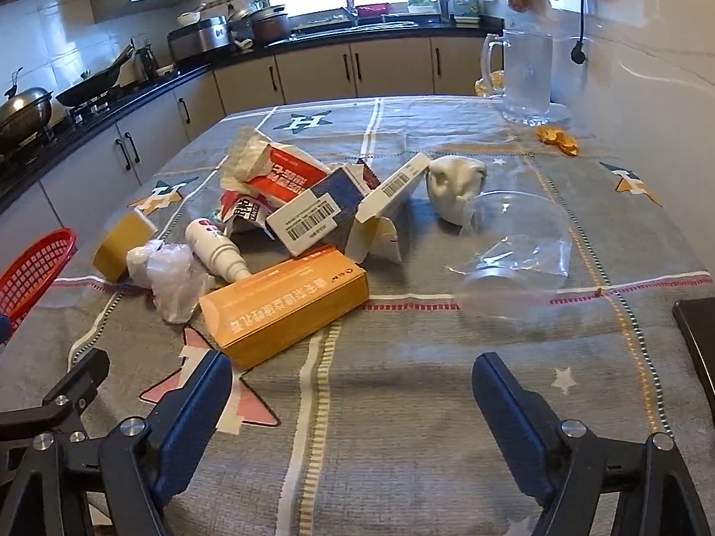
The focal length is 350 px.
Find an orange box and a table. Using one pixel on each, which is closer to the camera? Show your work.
Orange box: pixel (289, 313), depth: about 20.7 cm
Table: pixel (414, 435), depth: about 16.2 cm
Depths: 16.2 < 20.7
Closer to the camera: table
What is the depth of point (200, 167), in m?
0.475
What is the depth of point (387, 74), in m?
1.453
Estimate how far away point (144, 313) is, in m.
0.252
